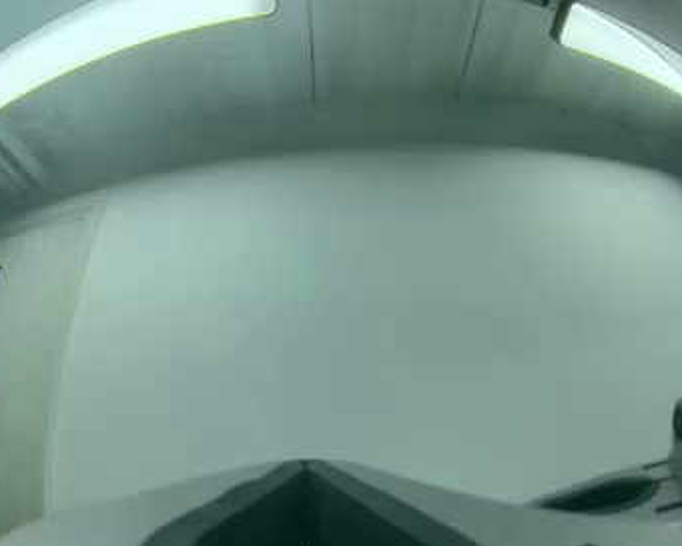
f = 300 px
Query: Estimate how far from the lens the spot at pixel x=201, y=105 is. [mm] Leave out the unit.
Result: 1136
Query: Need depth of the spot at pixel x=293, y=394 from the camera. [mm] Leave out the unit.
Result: 679
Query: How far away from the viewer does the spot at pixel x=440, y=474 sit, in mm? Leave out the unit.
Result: 612
